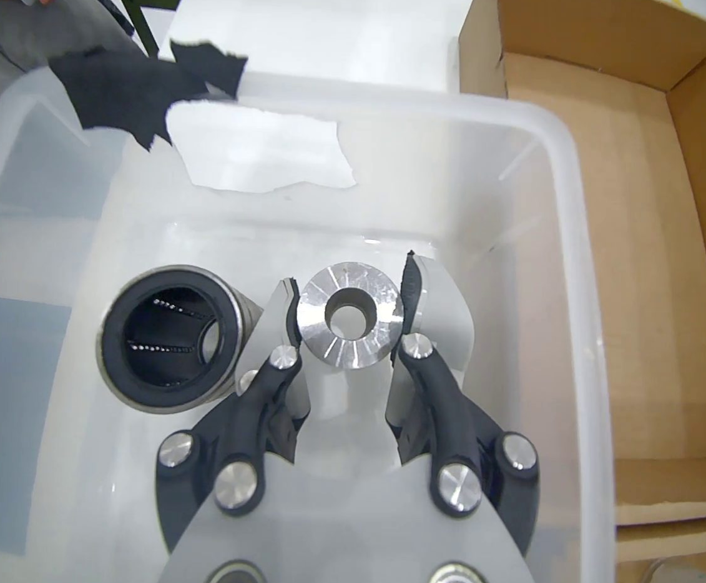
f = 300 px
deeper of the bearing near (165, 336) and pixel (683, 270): pixel (683, 270)
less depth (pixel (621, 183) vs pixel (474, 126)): pixel (474, 126)
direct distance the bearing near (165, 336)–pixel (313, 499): 0.111m
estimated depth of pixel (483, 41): 0.176m
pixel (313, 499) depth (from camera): 0.057m
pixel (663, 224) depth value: 0.205m
